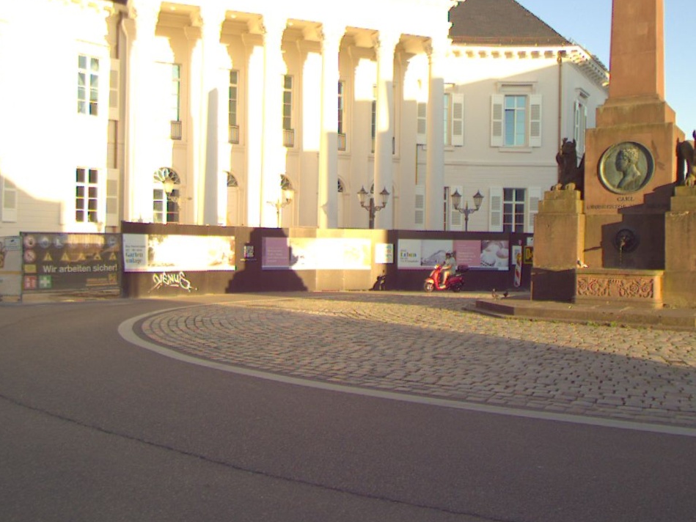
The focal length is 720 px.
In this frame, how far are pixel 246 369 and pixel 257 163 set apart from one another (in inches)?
1186

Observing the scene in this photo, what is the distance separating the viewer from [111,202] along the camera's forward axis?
35.3 m

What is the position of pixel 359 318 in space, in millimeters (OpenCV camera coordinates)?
(217, 1036, 13643)

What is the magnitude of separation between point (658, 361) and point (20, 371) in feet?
24.6

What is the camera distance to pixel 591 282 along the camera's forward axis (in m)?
14.7

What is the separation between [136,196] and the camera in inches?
1251

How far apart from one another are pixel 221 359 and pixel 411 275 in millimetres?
23408

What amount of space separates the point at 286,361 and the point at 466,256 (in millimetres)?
24257

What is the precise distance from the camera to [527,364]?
863 cm

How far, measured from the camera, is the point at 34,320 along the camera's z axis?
1408cm

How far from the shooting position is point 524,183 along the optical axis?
42.4 metres

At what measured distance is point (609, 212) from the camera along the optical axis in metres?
15.4

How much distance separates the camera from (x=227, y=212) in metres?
37.4

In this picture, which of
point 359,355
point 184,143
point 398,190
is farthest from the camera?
point 398,190

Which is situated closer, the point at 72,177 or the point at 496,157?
the point at 72,177

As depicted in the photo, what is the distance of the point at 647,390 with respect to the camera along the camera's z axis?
7.26m

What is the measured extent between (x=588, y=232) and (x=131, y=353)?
10318mm

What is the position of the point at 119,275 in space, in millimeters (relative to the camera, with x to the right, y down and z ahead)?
(-7814, 457, 24419)

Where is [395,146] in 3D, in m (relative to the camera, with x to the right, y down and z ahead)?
(2.66, -6.18, 40.69)

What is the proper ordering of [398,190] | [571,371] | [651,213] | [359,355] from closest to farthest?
[571,371] < [359,355] < [651,213] < [398,190]

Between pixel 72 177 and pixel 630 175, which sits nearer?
pixel 630 175

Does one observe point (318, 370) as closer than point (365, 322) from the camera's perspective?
Yes

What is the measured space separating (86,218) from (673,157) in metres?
27.5
